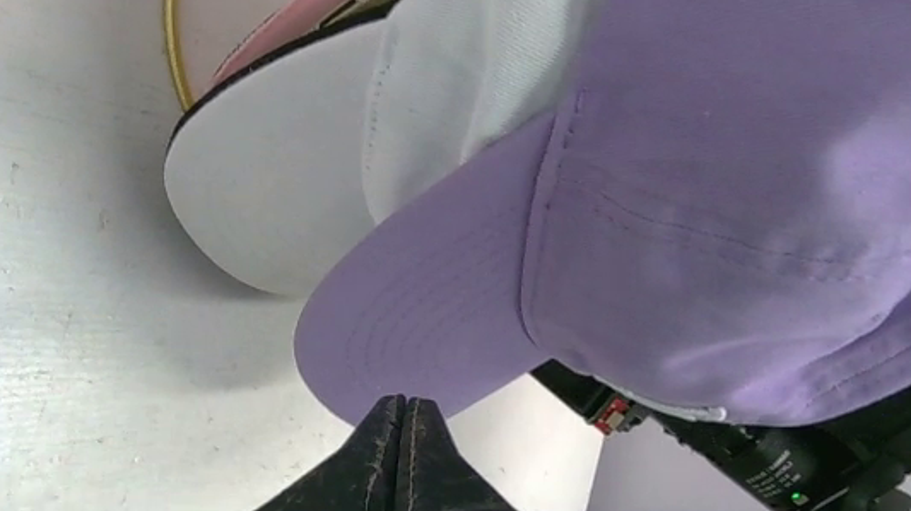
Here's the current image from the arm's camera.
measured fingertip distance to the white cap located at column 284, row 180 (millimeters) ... 99
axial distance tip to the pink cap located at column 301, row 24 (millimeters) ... 99
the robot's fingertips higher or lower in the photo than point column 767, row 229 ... lower
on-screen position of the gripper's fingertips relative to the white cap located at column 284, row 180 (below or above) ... below
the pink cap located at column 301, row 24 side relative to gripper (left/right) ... left
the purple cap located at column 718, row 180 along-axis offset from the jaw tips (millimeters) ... 27
